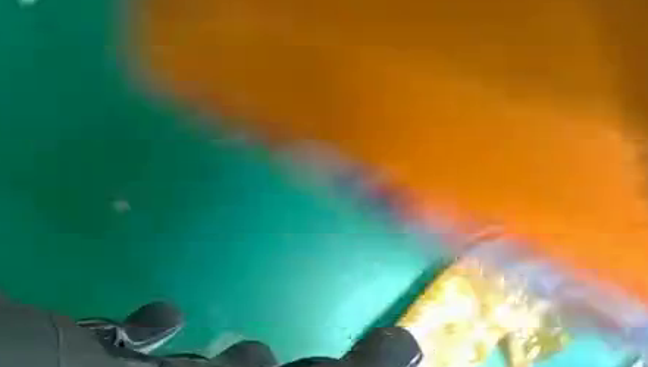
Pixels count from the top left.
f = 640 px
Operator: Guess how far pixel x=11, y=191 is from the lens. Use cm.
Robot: 21.7
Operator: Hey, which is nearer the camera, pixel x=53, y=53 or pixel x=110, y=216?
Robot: pixel x=53, y=53
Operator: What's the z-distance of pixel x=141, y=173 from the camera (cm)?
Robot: 25.1
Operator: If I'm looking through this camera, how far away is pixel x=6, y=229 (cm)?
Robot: 22.2
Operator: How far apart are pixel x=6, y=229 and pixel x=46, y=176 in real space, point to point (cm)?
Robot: 2.4
